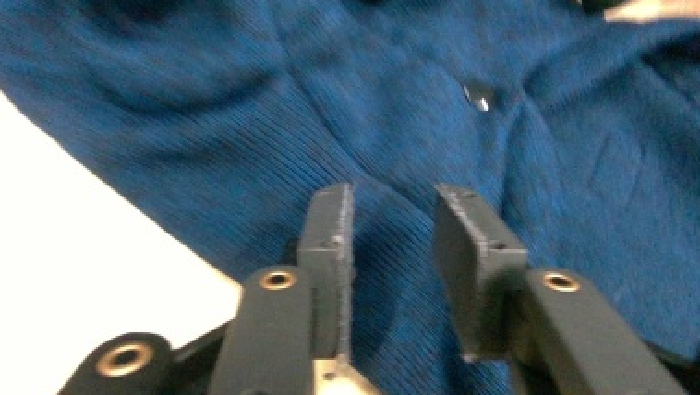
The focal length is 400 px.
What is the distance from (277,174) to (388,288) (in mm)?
44

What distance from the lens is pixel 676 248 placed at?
0.510ft

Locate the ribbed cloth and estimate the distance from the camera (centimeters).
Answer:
[244,109], 11.7 centimeters

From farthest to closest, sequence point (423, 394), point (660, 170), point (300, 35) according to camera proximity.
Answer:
point (660, 170) > point (300, 35) > point (423, 394)

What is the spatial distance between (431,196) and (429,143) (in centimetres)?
1.8

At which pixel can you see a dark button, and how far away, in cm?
(477, 96), 15.2 cm

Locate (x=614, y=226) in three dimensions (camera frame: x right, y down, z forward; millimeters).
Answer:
(102, 11, 152)

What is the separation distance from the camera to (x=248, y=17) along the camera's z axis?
125mm

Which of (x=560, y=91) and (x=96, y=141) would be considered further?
(x=560, y=91)

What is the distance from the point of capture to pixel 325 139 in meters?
0.12

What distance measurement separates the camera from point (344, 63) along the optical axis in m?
0.15

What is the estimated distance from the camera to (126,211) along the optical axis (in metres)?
0.13

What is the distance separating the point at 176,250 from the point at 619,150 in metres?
0.18

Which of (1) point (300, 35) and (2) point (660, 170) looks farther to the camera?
(2) point (660, 170)

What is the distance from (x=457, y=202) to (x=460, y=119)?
0.191 feet

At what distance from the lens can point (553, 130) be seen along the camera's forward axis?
0.546ft

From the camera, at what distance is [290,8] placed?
0.482 ft

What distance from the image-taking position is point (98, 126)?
117 millimetres

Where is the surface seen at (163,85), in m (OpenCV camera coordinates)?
(-0.054, -0.032, 0.117)
